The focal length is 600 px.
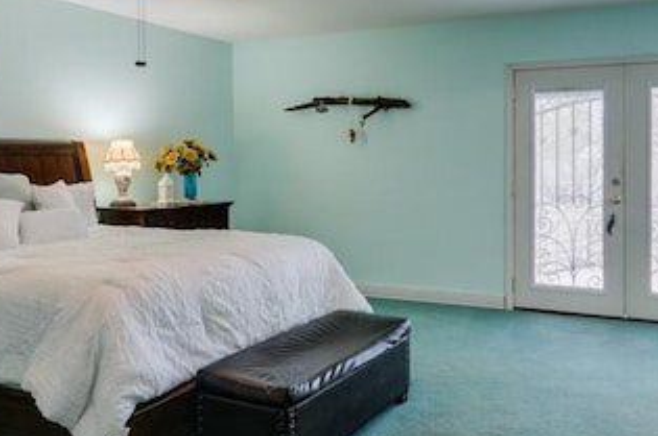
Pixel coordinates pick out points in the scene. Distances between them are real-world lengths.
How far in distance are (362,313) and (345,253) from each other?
2362 millimetres

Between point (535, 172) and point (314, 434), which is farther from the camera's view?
point (535, 172)

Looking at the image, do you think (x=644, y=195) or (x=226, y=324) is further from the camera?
(x=644, y=195)

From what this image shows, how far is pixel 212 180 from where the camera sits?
6.12 meters

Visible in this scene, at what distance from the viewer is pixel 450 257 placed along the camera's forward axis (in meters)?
5.16

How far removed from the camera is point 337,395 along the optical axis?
267 centimetres

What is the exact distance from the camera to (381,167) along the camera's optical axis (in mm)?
5430

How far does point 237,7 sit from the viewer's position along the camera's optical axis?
4682 millimetres

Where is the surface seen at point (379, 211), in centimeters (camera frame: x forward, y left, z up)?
(550, -49, 7)

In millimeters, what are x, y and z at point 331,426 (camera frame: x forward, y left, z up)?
(2656, -36, -856)

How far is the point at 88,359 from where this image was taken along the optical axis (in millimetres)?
2444

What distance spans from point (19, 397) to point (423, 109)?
3563 mm

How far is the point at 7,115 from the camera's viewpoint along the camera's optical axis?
4439 millimetres

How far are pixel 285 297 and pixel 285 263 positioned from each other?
0.56 ft

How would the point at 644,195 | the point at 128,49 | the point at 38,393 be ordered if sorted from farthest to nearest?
1. the point at 128,49
2. the point at 644,195
3. the point at 38,393

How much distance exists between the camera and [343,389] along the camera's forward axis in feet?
8.91

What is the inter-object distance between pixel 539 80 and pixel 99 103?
346 cm

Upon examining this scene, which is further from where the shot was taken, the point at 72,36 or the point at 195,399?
the point at 72,36

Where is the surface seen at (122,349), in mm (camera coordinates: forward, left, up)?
(2414, 714, -458)

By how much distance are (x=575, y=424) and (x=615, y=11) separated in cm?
306

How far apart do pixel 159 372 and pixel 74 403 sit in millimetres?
289

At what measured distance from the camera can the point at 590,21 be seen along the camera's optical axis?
169 inches

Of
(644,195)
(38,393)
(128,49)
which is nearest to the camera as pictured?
(38,393)
